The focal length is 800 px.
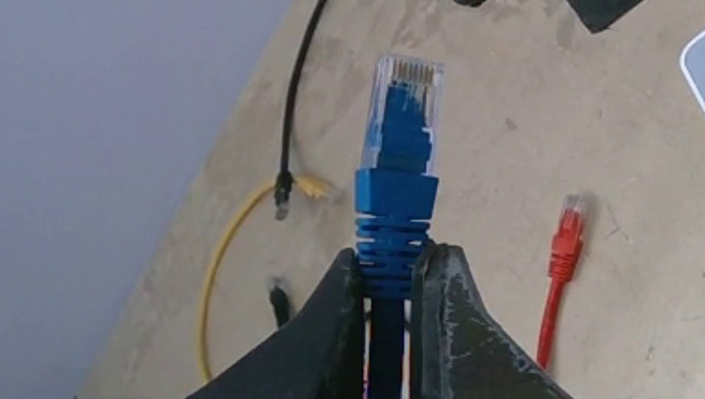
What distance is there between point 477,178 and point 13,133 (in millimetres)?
421

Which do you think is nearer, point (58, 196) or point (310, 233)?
point (310, 233)

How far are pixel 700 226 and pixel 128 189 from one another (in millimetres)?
551

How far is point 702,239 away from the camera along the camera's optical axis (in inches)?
13.45

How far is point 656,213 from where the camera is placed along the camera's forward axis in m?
0.364

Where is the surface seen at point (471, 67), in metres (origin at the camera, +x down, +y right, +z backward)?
(-0.084, 0.076, -0.497)

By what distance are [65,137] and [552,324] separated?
48.3cm

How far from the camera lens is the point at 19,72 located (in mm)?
667

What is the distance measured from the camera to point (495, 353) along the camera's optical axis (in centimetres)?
9.7

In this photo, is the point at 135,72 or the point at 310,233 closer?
the point at 310,233

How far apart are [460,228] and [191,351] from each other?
305mm

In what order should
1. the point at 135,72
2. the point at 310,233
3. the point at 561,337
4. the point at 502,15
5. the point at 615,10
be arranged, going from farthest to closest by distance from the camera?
1. the point at 135,72
2. the point at 310,233
3. the point at 502,15
4. the point at 561,337
5. the point at 615,10

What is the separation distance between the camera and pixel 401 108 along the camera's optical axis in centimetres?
14.0

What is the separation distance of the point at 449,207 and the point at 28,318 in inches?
18.97

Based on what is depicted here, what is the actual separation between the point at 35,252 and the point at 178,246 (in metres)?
0.124

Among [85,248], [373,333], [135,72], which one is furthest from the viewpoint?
[85,248]

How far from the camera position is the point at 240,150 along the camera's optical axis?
27.97 inches

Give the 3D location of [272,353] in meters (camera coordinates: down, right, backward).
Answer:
(0.018, -0.009, -0.099)

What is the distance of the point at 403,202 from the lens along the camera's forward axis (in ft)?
0.450

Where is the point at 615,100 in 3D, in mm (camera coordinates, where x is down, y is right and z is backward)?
(-51, 138, -399)

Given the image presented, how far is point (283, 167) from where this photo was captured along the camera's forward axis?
2.026ft

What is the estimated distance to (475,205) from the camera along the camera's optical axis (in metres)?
0.462

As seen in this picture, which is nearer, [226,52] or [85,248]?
[226,52]
